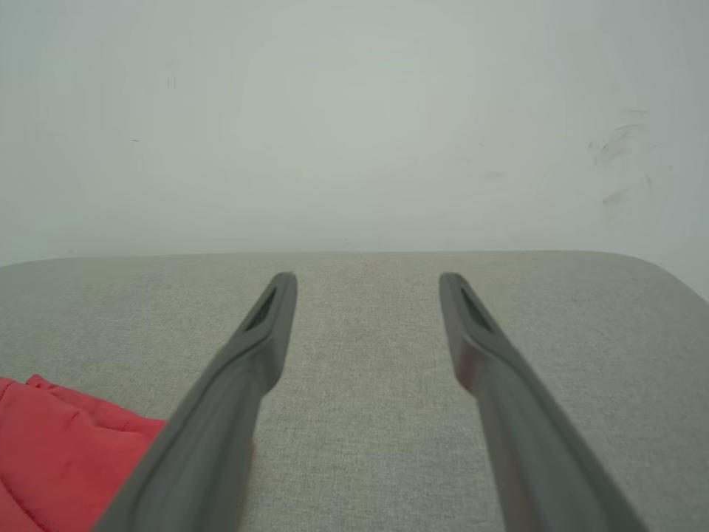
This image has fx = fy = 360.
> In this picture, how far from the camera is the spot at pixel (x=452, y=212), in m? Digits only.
0.658
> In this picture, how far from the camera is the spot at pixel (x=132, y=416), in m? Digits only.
0.288
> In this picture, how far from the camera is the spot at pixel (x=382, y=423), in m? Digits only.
0.273
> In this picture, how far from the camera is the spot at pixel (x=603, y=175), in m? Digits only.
0.590
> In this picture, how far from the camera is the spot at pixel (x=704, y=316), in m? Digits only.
0.360
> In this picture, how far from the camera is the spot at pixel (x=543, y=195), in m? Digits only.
0.621
